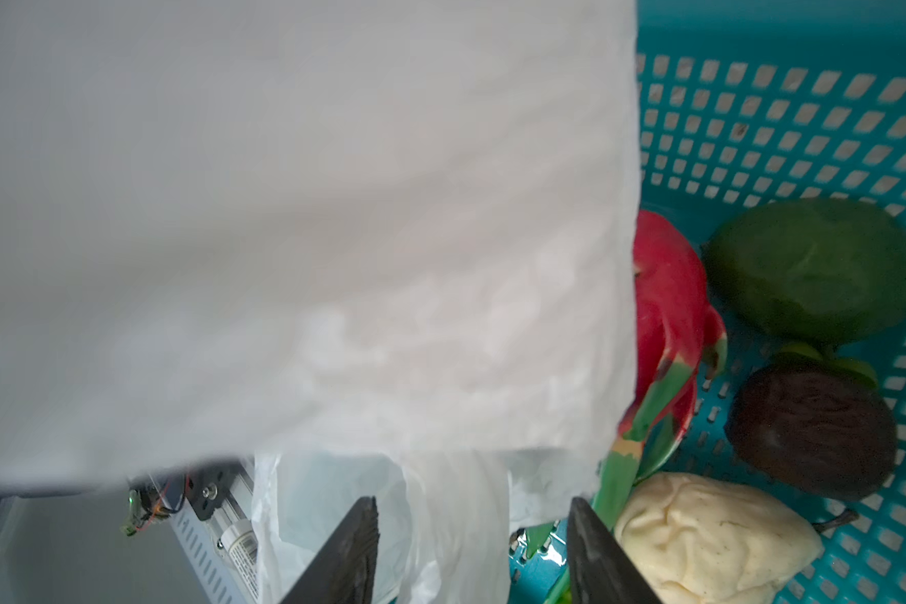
Q: To push the teal basket at (x=804, y=94) off the farther of the photo's left and right edges, which side of it do I poke, left or right? Format: JSON
A: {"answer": "right"}
Q: In the unaltered camera image, is the dark purple fruit at (x=811, y=427) to the left or right of the gripper? Format: JSON
A: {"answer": "right"}
